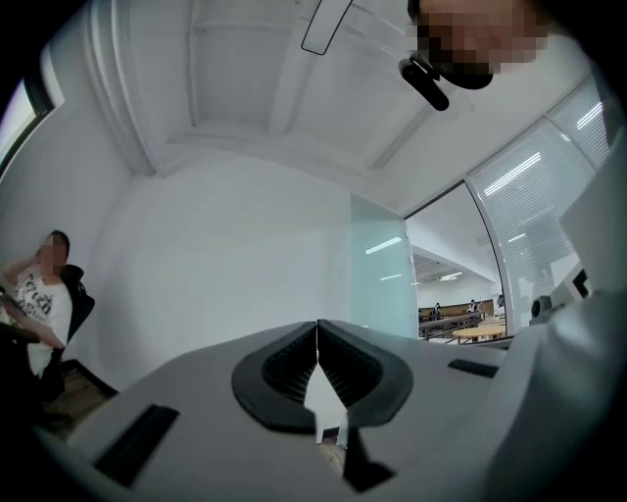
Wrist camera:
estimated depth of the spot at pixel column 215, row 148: 89.6cm.
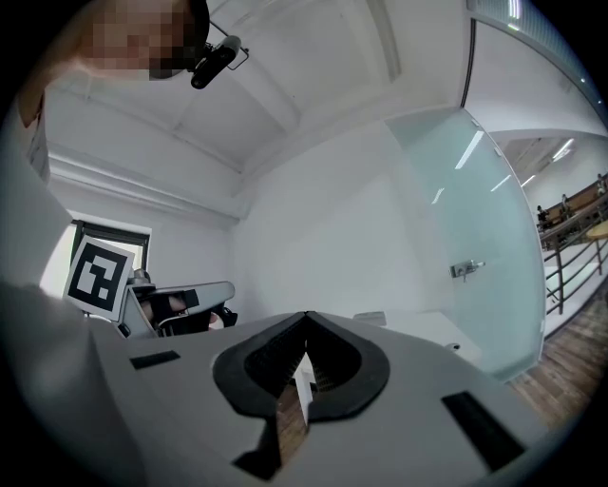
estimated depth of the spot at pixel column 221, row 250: 149.3cm.
